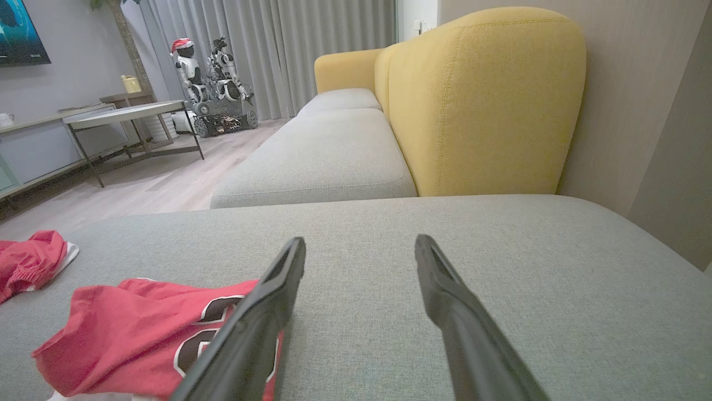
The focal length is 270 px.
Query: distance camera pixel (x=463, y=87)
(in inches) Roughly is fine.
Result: Pixel (x=463, y=87) lies at roughly 21 in from the camera.
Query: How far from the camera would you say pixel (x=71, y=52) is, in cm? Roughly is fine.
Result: Pixel (x=71, y=52) is at a depth of 226 cm.
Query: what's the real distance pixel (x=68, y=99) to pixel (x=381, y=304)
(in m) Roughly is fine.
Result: From pixel (x=68, y=99) to pixel (x=381, y=304) it is 3.41 m.
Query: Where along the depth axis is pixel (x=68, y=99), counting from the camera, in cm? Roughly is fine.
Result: Pixel (x=68, y=99) sits 225 cm from the camera.
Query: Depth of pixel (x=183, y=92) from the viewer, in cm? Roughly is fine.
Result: Along the camera's viewing axis, pixel (x=183, y=92) is 344 cm out.
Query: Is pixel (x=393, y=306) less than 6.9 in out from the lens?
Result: No
